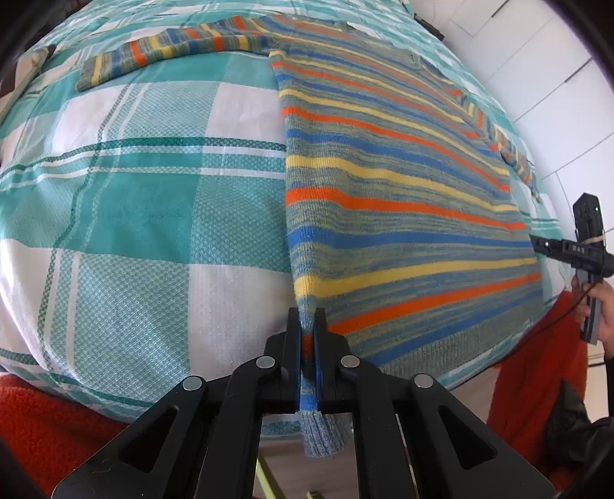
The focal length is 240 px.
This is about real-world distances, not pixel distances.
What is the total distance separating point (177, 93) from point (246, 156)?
97 mm

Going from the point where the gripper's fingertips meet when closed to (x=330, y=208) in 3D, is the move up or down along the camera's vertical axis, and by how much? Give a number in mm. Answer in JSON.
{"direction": "up", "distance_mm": 63}

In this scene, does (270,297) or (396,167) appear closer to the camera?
(270,297)

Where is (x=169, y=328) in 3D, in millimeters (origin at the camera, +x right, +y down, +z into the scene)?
(-66, 36, 99)

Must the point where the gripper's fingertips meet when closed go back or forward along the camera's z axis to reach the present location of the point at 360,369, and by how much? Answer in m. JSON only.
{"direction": "back", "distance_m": 0.057}

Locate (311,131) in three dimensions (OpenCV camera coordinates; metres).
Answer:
(0.006, -0.094, 0.164)

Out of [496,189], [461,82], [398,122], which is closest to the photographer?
[398,122]

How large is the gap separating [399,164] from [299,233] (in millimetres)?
122

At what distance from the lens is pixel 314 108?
0.17m

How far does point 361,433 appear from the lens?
4.7cm

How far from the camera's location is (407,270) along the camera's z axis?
15.5 centimetres

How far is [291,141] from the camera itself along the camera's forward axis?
0.503 feet

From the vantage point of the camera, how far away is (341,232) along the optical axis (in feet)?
0.46

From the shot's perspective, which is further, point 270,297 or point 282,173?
point 282,173

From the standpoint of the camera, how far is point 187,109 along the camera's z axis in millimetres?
142

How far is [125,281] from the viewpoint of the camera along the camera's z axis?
0.318ft

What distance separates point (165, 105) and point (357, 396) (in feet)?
0.72

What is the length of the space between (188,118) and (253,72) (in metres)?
0.09

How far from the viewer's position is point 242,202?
136 millimetres

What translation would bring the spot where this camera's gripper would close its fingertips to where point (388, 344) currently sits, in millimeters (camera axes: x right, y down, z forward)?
(53, 22, 2)

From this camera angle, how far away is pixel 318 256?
4.99 inches

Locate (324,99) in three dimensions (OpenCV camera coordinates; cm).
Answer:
(1.9, -14.2, 18.4)

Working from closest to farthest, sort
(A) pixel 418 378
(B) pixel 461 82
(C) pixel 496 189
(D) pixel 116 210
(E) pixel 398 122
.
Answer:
(A) pixel 418 378, (D) pixel 116 210, (E) pixel 398 122, (C) pixel 496 189, (B) pixel 461 82

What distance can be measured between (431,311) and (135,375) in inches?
7.47

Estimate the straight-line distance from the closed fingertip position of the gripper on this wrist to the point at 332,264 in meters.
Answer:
0.03

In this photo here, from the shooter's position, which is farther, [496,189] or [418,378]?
[496,189]

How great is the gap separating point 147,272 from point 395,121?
249 mm
